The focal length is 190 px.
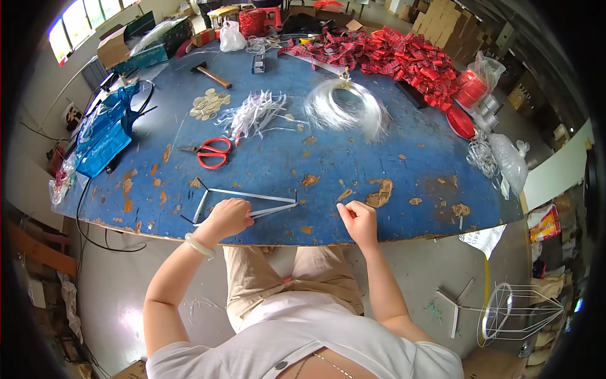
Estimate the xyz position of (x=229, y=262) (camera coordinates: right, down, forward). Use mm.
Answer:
(-242, 226, 575)

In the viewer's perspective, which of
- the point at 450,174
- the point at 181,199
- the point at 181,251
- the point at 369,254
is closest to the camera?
the point at 181,251

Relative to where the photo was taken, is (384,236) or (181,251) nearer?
(181,251)

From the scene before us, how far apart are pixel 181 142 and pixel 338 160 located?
45.5 centimetres

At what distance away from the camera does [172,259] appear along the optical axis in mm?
254

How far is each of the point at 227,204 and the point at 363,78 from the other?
67.9 cm

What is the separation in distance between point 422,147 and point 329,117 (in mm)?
327

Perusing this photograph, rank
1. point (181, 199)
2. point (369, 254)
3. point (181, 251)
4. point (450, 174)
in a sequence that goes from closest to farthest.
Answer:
point (181, 251), point (369, 254), point (181, 199), point (450, 174)

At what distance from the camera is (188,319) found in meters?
0.810

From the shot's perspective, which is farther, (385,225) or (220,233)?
(385,225)

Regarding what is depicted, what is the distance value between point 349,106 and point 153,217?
652 mm

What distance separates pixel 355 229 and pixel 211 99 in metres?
0.591

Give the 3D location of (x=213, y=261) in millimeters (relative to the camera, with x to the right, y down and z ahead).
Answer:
(-523, 392, 993)

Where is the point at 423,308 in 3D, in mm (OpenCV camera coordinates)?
(825, 783, 964)

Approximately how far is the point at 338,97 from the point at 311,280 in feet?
1.906

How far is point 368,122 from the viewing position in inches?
20.92

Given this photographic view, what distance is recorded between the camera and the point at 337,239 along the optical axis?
0.423 metres

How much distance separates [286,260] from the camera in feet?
3.156

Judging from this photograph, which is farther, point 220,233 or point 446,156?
point 446,156

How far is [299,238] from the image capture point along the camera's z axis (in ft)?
1.364

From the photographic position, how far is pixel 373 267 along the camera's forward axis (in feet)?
1.223

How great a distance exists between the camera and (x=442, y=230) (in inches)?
17.59

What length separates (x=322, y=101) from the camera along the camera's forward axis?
546 mm
